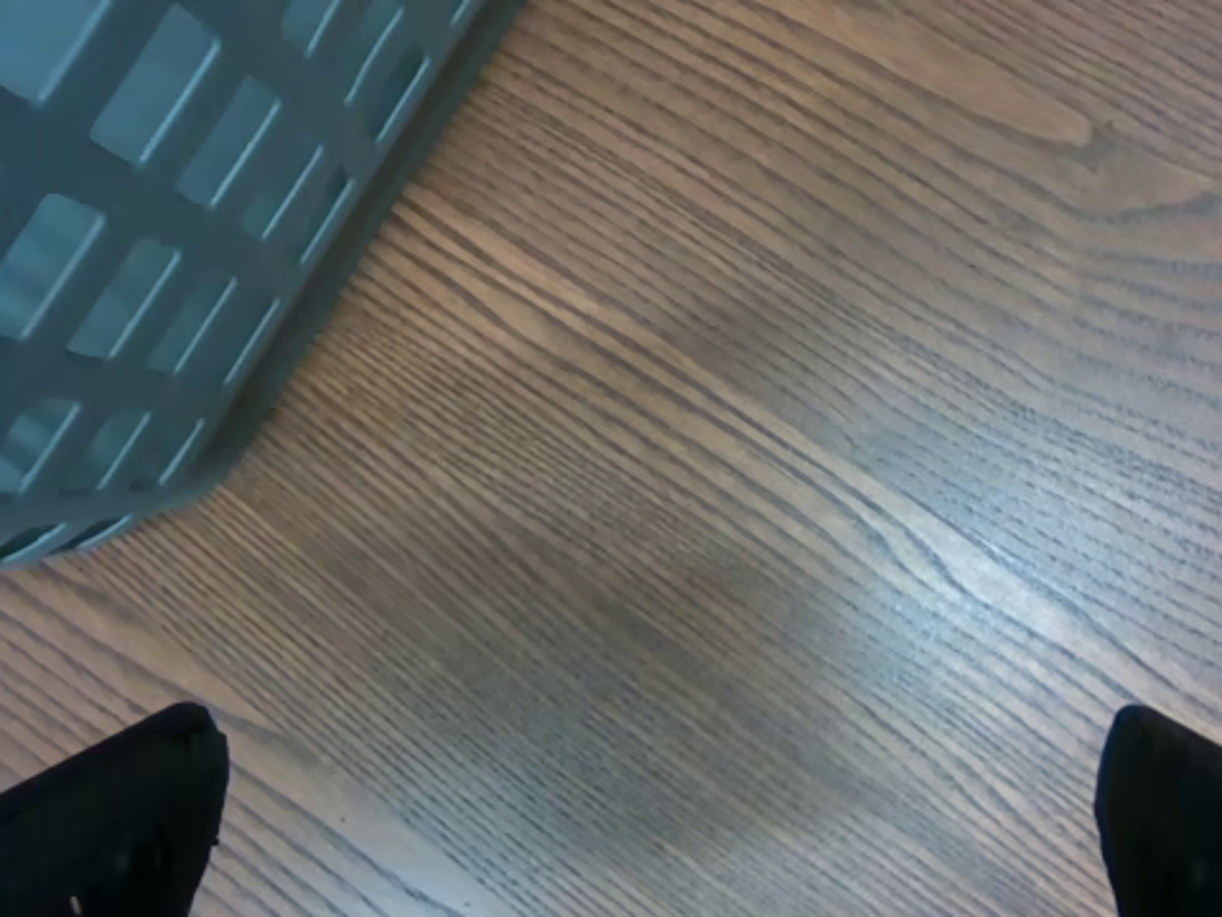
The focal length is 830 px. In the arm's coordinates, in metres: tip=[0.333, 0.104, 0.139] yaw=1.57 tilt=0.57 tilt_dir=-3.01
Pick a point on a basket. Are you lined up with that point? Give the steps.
Basket: pixel (126, 164)
Where the gripper would land: (692, 631)
Error right in the picture ≈ -0.093 m
Error up in the picture ≈ 0.088 m
Picture right, in the arm's axes = (cos(yaw), sin(yaw)) = (cos(1.57), sin(1.57)) = (0.001, 1.000)
Picture up, in the arm's axes = (-sin(yaw), cos(yaw)) = (-1.000, 0.001)
Move = error right × picture right + error up × picture up = -0.093 × (0.001, 1.000) + 0.088 × (-1.000, 0.001) = (-0.088, -0.093) m
Target = tip + move = (0.333, 0.104) + (-0.088, -0.093) = (0.245, 0.011) m
Distance to move = √((-0.088)² + (-0.093)²) = 0.128 m
Lined up (within 0.02 m)? 0.128 ≥ 0.02, so no
